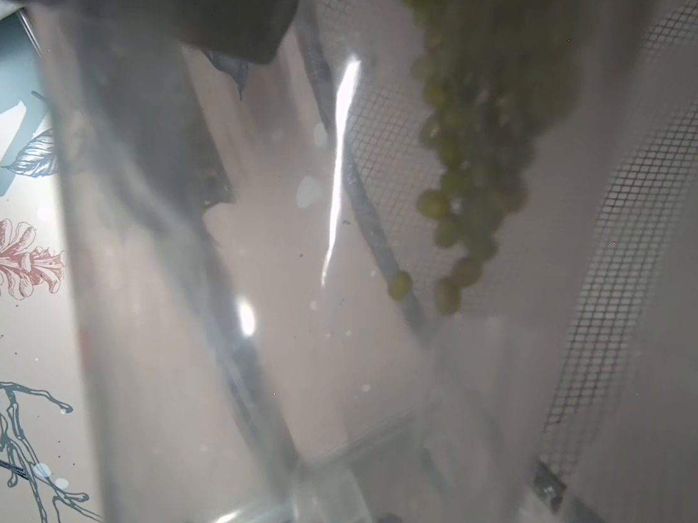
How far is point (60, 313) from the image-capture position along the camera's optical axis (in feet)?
1.45

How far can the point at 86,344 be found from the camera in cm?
45.9

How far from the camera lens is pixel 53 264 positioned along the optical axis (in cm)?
42.8

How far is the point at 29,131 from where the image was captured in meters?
0.39

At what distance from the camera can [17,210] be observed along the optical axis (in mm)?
404

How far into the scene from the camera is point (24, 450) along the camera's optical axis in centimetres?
46.3

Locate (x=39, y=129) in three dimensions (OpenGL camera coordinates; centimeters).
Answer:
(-31.2, 12.5, -39.5)

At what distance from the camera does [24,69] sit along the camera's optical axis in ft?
1.24

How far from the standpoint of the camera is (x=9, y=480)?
0.47 meters

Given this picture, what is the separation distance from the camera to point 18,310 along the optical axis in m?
0.43
